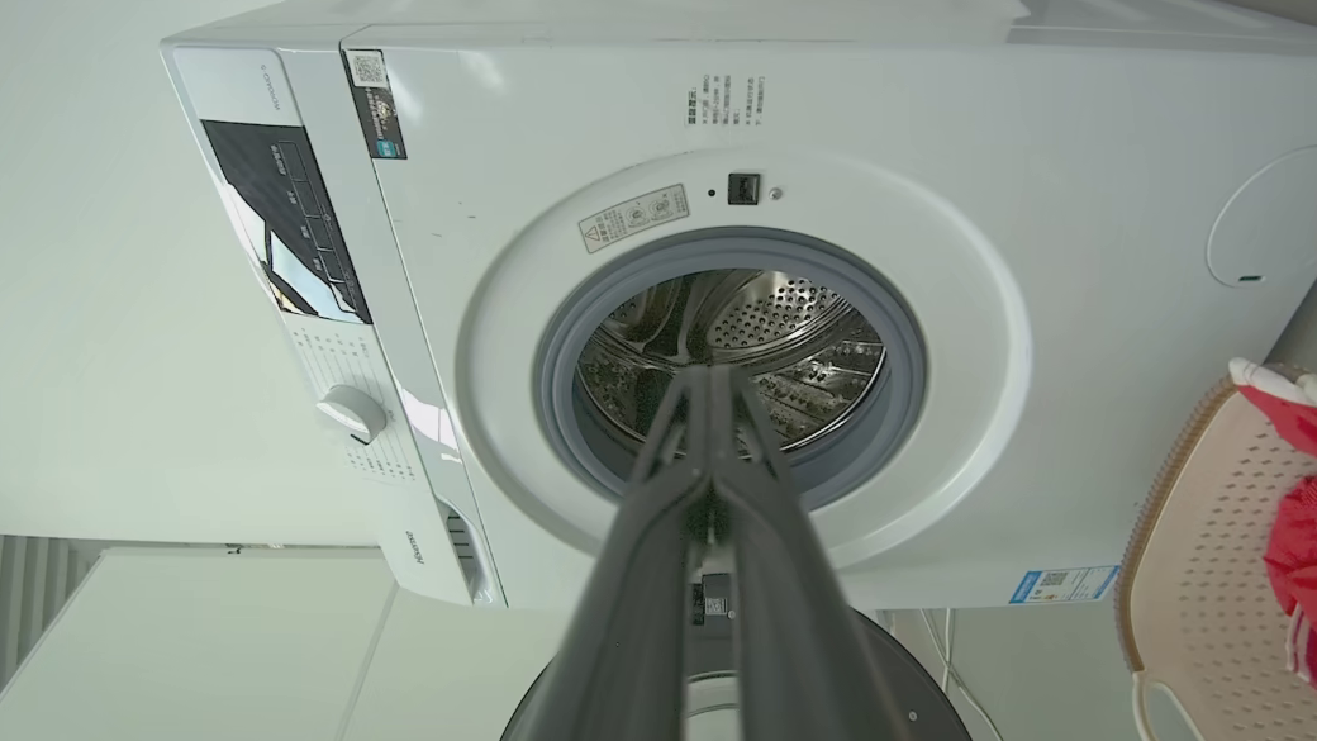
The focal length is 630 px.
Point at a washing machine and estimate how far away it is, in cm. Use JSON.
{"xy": [956, 194], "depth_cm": 42.1}
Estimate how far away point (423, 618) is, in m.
1.520
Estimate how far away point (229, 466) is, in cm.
148.0
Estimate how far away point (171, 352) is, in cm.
127.7
